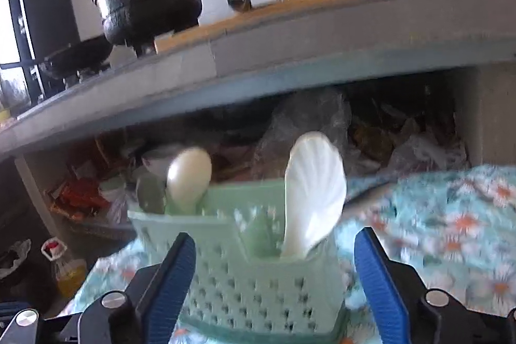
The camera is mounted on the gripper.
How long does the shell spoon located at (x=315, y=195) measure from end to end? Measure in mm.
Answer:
82 mm
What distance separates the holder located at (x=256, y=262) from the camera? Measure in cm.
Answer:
22.1 cm
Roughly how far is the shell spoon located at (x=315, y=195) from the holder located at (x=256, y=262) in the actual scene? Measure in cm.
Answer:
6.5 cm
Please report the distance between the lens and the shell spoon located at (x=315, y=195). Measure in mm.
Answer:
225 mm
